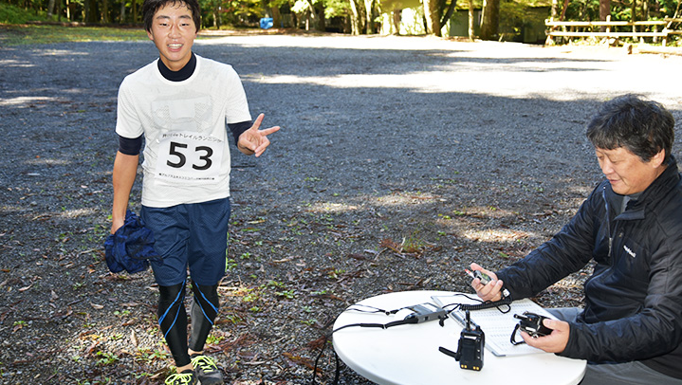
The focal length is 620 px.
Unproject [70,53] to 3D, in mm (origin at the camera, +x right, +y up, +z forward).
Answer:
(-8850, 4550, 20289)

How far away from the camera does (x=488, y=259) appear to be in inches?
205

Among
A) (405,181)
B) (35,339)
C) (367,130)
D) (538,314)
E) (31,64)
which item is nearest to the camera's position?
(538,314)

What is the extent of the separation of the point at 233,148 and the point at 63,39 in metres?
20.4

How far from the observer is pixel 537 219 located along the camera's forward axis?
241 inches

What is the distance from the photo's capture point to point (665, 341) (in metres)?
2.22

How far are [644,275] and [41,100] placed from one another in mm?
12247

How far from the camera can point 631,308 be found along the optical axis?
246 centimetres

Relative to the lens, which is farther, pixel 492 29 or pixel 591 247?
pixel 492 29

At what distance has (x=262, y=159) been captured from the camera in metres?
8.66

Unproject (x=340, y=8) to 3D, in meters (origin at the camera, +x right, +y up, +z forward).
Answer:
(-0.07, 14.38, 48.09)

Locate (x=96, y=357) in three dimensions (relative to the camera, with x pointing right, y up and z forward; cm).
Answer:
(-147, -99, 372)

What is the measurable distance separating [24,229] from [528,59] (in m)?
19.3

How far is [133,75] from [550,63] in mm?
19683

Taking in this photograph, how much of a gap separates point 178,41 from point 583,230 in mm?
2048

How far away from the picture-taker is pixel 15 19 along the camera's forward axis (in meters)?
36.6

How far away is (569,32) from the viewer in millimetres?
28020

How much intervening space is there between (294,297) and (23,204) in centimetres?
365

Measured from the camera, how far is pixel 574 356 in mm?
2183

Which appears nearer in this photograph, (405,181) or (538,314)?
(538,314)

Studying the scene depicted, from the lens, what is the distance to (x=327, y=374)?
361 centimetres

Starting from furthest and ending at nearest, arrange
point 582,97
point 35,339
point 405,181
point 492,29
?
point 492,29, point 582,97, point 405,181, point 35,339
